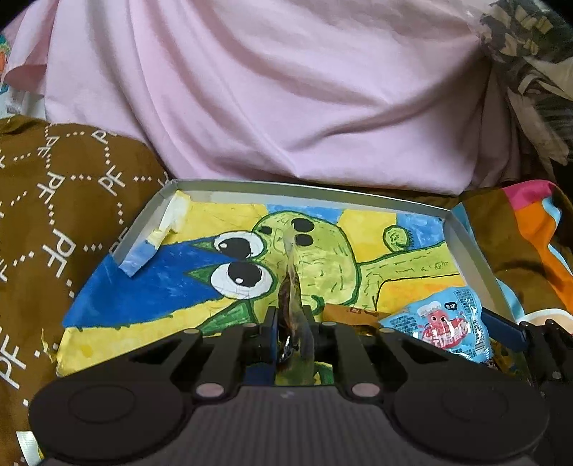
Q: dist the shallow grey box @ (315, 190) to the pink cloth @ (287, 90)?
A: 147mm
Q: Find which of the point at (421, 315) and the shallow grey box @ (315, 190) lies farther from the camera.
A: the shallow grey box @ (315, 190)
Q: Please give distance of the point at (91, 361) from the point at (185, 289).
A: 104mm
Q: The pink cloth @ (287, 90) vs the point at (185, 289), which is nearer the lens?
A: the point at (185, 289)
